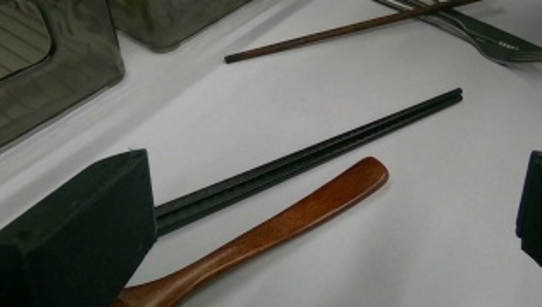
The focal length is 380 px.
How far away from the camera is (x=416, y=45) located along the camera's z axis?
0.844 ft

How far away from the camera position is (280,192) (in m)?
0.174

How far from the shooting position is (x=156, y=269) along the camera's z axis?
149 mm

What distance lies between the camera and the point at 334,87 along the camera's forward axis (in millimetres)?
223

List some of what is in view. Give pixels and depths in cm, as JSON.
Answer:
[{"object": "black chopsticks", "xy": [325, 152], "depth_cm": 18.7}, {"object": "wooden spoon", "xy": [256, 245], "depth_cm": 15.0}]

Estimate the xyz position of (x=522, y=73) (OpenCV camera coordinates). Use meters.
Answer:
(0.176, -0.056, 0.245)

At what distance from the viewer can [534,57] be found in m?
0.235

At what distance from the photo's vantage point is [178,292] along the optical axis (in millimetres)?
138

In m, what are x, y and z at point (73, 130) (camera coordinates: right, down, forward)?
(-0.096, -0.012, 0.190)

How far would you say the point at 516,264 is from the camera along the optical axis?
6.17 inches

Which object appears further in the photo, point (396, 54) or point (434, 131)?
point (396, 54)

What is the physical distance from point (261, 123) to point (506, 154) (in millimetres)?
136

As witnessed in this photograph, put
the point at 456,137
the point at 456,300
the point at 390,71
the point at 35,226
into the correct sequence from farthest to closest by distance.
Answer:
the point at 390,71 > the point at 456,137 > the point at 456,300 > the point at 35,226

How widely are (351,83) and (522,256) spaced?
0.419ft

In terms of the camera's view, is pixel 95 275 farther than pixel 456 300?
No

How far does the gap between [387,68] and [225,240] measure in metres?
0.155

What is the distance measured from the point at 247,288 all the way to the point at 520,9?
33.1 cm

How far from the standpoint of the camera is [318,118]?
8.09 inches
